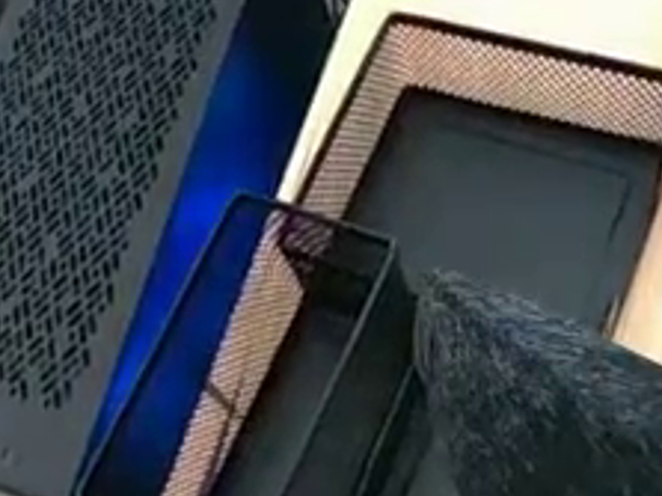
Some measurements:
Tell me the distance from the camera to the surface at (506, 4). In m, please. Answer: I'd say 0.424 m.
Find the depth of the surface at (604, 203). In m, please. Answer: 0.374 m from the camera.
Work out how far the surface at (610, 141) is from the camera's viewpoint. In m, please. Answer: About 0.383 m.
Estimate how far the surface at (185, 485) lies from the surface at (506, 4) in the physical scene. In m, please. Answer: 0.239 m
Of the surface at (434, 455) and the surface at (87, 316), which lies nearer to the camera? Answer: The surface at (434, 455) is the nearer one.
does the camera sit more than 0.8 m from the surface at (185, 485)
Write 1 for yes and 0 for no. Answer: 0
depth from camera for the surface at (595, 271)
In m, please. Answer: The camera is 0.364 m from the surface at (595, 271).
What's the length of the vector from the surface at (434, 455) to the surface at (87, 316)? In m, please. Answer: I get 0.437 m.
